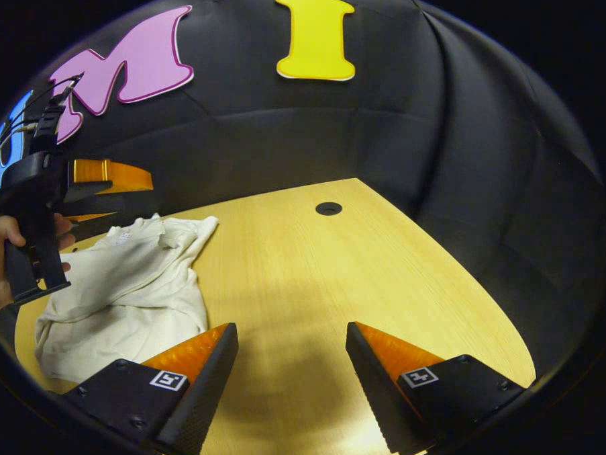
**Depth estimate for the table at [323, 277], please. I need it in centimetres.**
Around 30 cm.

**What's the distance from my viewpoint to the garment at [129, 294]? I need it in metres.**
Around 0.24 m.

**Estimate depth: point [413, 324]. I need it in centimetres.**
Around 22 cm.

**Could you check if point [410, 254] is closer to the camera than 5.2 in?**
No.

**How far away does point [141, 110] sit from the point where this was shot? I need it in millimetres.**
Around 263 mm.

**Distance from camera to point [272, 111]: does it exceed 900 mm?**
No.

